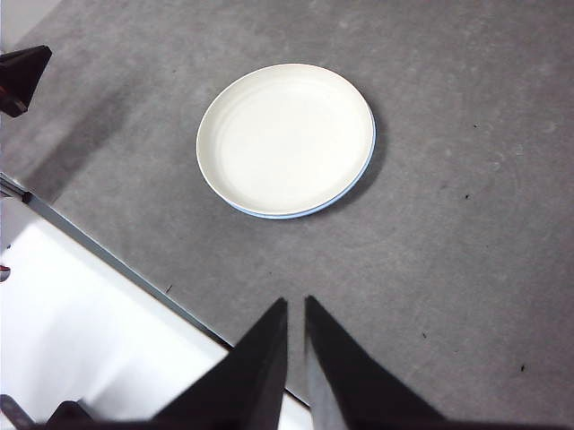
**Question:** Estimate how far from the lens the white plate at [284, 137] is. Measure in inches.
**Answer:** 19.0 inches

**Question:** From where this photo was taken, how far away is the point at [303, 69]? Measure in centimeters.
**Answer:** 49.7 centimeters

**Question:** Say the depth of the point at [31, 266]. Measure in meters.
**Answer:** 0.491 meters

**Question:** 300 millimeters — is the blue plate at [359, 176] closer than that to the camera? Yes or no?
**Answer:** no

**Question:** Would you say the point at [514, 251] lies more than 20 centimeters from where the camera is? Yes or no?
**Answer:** yes

